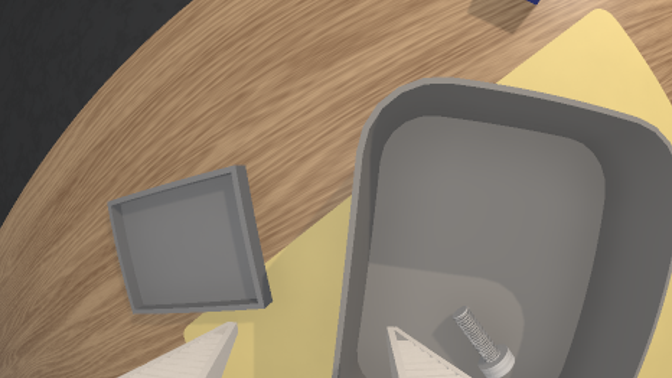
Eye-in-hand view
**Question:** How far should the end effector advance along its axis to be level with the bin at <509, 254>? Report lengths in cm. Number only.
**Answer:** 8.2

**Question:** Does the bin at <509, 254> lie left or right of the jaws?
**Answer:** right

**Question:** Compute the distance along the gripper's forward axis from the finger tips to the point at <178, 152>. Report lengths in cm. Number only.
**Answer:** 14.1

**Question:** right shift needed to reach the bolt at <492, 355>? (yes/no)
**Answer:** Yes.

**Question:** From the jaws, how far left or right is the tray at <191, 245>? Report lengths in cm.
**Answer:** left: 10.1

